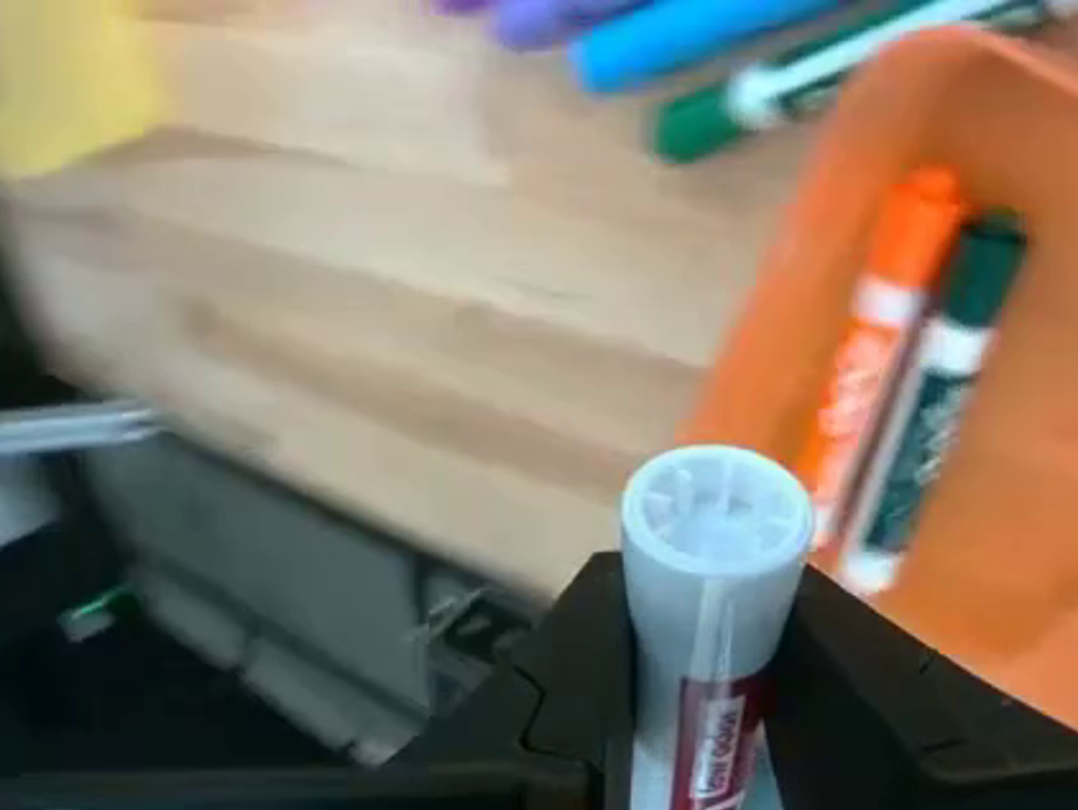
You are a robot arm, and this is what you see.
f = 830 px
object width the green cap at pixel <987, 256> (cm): 1.5
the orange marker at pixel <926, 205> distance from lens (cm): 20.6
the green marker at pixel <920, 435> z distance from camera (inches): 9.0
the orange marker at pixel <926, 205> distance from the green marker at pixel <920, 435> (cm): 6.1
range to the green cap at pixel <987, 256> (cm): 20.0
